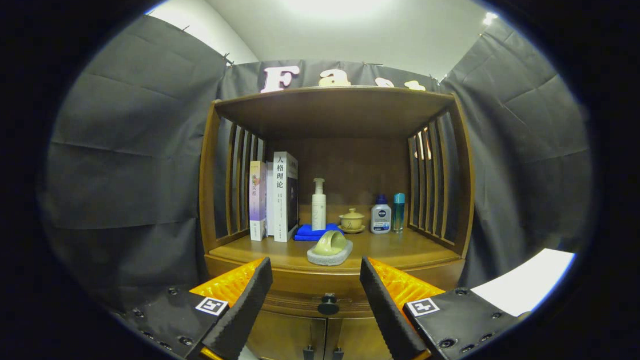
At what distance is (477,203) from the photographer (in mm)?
771

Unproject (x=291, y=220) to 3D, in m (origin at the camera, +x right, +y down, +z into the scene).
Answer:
(-0.080, 0.134, 0.520)

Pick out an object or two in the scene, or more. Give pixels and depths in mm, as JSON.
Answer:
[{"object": "lidded tea bowl", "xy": [352, 221], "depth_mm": 535}, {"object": "blue cloth", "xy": [310, 232], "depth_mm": 483}, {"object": "white pump bottle", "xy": [318, 204], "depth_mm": 541}, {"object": "countertop stand books", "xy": [277, 197], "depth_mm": 463}, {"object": "teal bottle", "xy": [398, 211], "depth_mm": 532}, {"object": "cleaning brush", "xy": [330, 249], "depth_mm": 318}]

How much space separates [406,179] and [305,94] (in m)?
0.479

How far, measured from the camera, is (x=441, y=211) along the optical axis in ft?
1.322

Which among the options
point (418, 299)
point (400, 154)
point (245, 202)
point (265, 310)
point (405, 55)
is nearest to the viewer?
point (418, 299)

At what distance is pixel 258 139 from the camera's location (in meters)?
0.604

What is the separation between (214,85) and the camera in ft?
3.254

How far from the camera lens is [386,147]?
0.638 metres

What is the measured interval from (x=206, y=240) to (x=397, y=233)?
1.708 feet

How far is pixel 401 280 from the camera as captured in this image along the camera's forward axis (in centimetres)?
9.6

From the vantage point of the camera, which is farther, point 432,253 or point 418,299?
point 432,253

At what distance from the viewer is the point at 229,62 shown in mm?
1175

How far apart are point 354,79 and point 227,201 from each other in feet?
5.015

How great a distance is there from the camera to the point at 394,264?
0.971ft

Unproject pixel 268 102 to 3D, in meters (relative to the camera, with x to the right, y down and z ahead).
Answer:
(-0.111, -0.195, 0.363)

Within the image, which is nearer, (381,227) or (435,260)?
(435,260)

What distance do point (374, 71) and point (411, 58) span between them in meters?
1.444
